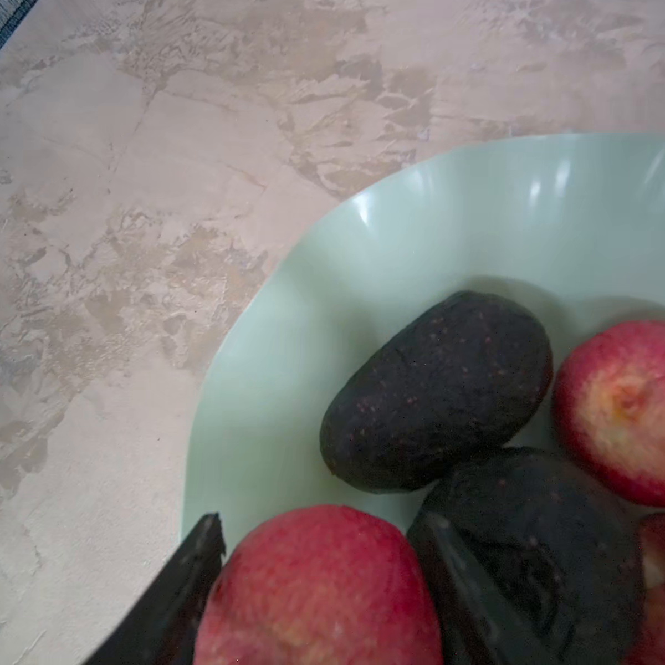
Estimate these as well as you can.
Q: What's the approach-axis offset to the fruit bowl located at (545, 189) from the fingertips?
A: 7.5 cm
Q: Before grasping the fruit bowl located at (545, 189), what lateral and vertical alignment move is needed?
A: right: 8.0 cm and up: 6.9 cm
